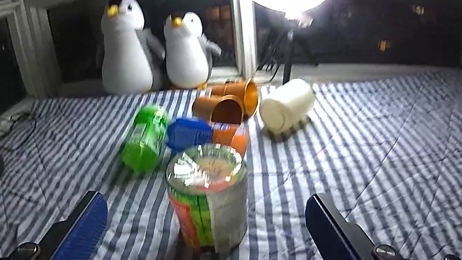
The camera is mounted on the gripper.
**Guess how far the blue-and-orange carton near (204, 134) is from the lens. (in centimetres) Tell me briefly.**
The blue-and-orange carton near (204, 134) is at a depth of 41.3 cm.

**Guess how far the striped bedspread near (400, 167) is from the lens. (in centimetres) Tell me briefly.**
The striped bedspread near (400, 167) is at a depth of 35.3 cm.

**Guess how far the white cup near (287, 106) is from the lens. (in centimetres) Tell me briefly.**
The white cup near (287, 106) is at a depth of 46.4 cm.

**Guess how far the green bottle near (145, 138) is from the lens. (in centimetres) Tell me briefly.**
The green bottle near (145, 138) is at a depth of 42.3 cm.

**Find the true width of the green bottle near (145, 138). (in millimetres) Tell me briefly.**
The width of the green bottle near (145, 138) is 65 mm.

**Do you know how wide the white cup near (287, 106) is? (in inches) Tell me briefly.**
The width across the white cup near (287, 106) works out to 3.2 in.

